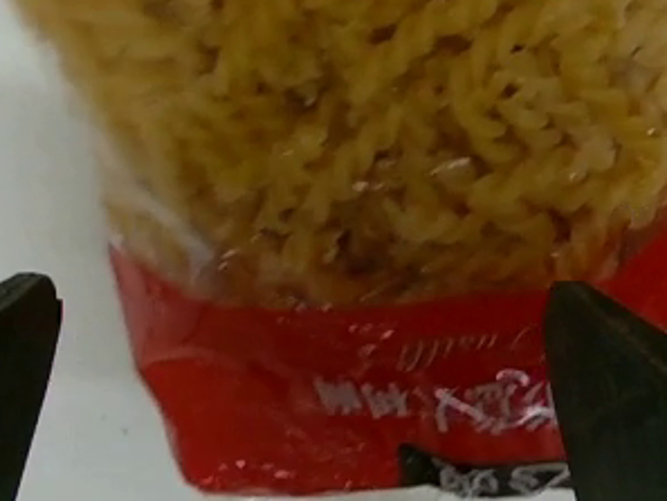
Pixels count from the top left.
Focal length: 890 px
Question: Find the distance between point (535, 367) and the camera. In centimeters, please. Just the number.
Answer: 17.1

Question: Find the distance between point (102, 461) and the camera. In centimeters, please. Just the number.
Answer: 27.2

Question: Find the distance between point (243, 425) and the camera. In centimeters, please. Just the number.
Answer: 20.0

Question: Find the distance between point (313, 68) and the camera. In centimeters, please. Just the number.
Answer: 14.2

